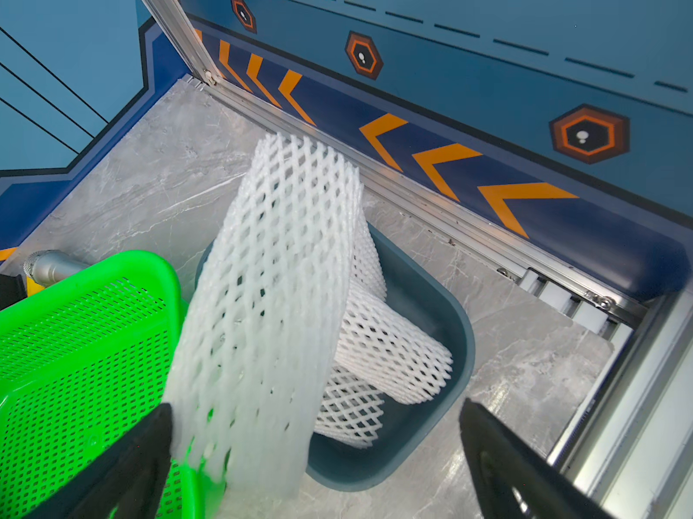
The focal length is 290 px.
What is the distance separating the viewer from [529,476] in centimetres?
7.2

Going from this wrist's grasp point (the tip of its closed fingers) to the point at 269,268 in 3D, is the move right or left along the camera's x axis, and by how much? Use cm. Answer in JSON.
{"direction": "left", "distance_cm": 2.4}

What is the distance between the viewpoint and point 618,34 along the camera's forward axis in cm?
15.9

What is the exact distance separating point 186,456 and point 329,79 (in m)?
0.366

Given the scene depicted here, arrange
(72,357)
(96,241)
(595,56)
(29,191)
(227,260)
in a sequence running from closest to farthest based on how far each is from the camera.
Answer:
(227,260)
(595,56)
(72,357)
(96,241)
(29,191)

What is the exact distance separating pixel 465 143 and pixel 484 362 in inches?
7.49

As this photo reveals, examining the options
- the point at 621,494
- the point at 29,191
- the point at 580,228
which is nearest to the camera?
the point at 621,494

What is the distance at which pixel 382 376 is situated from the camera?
0.724 ft

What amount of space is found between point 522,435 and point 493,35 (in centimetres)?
28.0

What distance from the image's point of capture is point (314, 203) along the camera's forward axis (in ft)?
0.464

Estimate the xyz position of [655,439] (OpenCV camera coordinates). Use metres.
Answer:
(0.226, 0.124, 0.241)

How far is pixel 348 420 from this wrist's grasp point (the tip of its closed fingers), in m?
0.143

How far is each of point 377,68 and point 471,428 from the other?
29.0 centimetres

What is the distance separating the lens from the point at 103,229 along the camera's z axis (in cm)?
42.0

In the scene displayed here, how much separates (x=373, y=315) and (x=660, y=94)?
19.3 cm

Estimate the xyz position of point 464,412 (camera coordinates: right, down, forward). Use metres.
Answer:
(0.038, 0.047, 0.100)

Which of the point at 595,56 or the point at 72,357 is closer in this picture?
the point at 595,56

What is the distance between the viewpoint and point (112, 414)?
0.313 m

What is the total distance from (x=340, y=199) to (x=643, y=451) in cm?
28.7

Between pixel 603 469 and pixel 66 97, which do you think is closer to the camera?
pixel 603 469

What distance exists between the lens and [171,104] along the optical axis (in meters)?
0.497

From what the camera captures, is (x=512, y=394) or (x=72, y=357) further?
(x=72, y=357)

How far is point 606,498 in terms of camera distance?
234 mm

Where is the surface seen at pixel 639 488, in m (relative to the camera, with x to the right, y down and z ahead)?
(0.208, 0.153, 0.234)

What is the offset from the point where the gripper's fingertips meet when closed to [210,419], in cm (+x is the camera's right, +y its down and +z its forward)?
(-4.0, 0.4, 0.5)

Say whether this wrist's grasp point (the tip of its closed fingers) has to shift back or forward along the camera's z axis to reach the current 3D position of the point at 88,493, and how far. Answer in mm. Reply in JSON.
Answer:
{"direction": "back", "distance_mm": 38}

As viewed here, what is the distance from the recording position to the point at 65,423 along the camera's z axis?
32.0 centimetres
